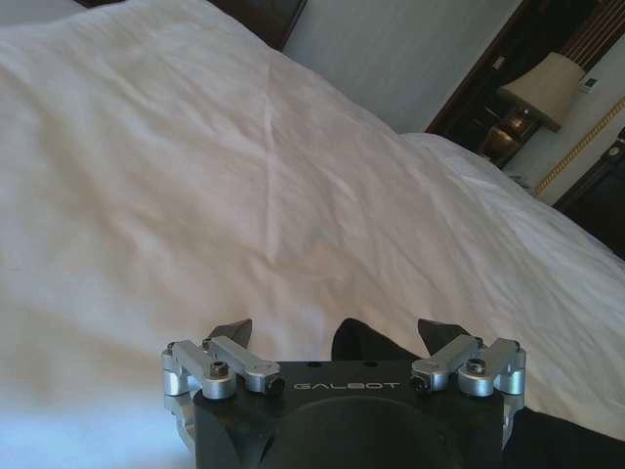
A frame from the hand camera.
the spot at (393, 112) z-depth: 3.529 m
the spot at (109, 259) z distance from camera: 0.209 m
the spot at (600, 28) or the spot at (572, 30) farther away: The spot at (572, 30)
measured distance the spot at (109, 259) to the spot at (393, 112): 3.618 m
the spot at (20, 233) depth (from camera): 0.193 m
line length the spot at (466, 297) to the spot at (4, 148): 0.494 m
